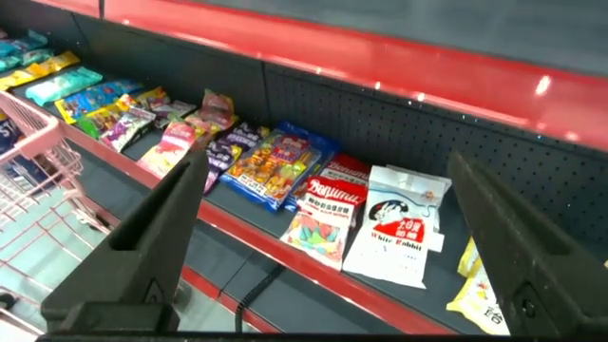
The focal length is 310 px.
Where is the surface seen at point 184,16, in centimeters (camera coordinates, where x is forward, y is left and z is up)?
(33.5, 12.8, 16.7)

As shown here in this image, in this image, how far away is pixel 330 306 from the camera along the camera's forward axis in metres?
0.885

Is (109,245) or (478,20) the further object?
(478,20)

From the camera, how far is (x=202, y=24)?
1.068ft

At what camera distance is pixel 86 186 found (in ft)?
3.799

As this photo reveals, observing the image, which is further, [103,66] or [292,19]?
[103,66]

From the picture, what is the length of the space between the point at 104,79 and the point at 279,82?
737 millimetres

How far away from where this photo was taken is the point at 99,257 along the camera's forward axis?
2.97 inches

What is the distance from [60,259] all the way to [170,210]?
1343 millimetres

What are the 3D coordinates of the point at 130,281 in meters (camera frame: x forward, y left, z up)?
(0.071, 0.039, -0.025)

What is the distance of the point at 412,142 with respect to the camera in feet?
2.128

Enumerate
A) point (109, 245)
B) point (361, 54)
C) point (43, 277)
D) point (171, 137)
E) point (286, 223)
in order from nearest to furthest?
point (109, 245) → point (361, 54) → point (286, 223) → point (171, 137) → point (43, 277)

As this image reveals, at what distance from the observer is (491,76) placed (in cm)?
21.4

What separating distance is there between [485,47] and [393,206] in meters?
0.398

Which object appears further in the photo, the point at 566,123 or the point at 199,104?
the point at 199,104

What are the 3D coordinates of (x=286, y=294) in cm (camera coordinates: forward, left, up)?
(91.9, 5.0, -36.6)

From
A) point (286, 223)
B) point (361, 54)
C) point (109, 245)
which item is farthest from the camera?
point (286, 223)

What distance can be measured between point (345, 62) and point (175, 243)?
0.708 ft

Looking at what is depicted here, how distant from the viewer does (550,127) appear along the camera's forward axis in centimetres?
20.7

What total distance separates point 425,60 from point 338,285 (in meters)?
0.426

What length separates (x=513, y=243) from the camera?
0.086 m

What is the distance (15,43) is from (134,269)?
174.5 cm

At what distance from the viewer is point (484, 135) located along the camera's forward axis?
1.837 ft
